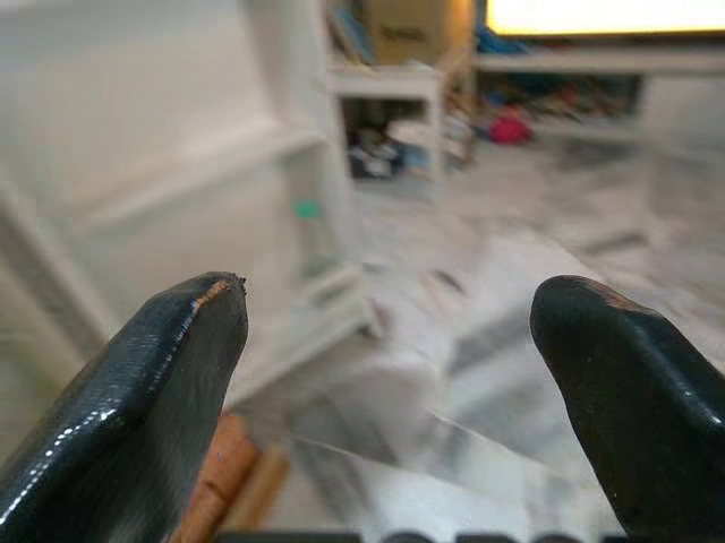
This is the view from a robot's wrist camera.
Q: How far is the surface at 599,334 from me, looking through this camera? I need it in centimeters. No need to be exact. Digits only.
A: 8
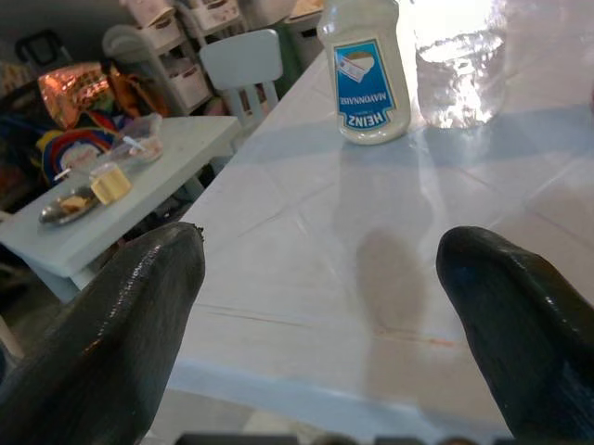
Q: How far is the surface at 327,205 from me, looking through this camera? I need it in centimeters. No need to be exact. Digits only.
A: 26
